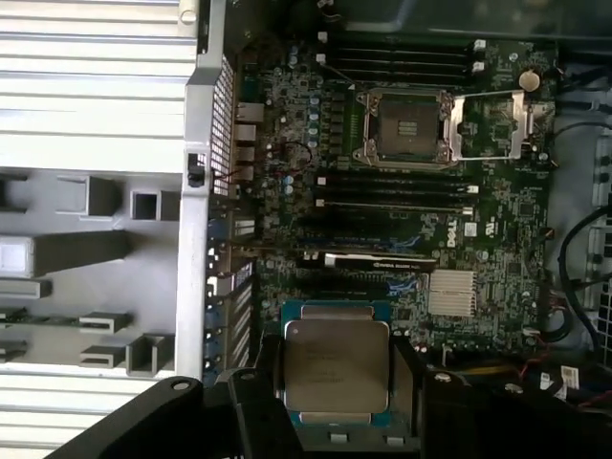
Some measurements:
Q1. The green motherboard near (497, 206) farther than point (353, 414) by (millimetres)?
A1. 216 millimeters

Q2. For my depth test, please say which of point (287, 155) and the cpu near (338, 372) is the farther object.
A2. Point (287, 155)

Q3. Checking: how far is point (64, 208) from my camera right now (millimetres)?
A3. 393 millimeters

Q4. How far into the scene is point (557, 52), counting from the camera (millimetres)?
A4. 366 millimeters

Q5. what depth is point (456, 163) at
(in millimetres)
A5. 367 millimeters

Q6. Please report the distance between the lens and point (430, 246). (in millimetres)
A6. 373 millimeters

Q7. How far is point (388, 235) from where the picture was taken (millimetres)?
A7. 372 millimeters

